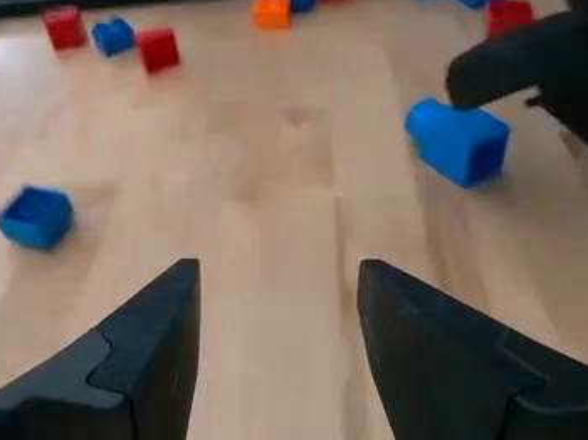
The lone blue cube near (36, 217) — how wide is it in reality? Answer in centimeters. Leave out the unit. 3.9
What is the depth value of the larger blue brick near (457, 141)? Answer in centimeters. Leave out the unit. 30.5
